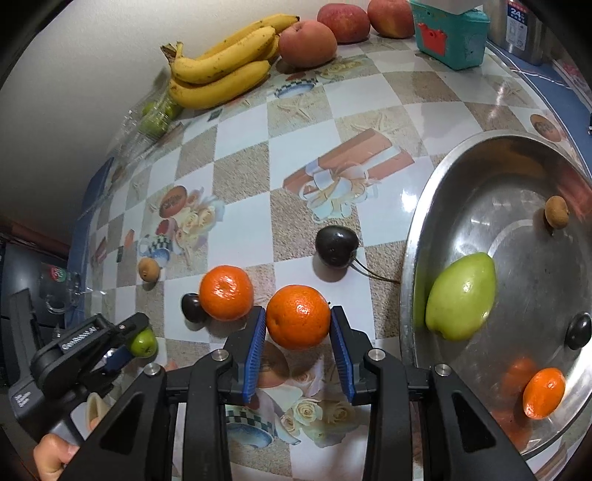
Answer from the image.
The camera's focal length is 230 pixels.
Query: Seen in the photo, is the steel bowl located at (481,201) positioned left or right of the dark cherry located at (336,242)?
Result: right
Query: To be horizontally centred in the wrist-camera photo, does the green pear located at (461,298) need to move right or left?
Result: left
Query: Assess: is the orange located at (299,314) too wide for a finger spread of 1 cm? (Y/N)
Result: Y
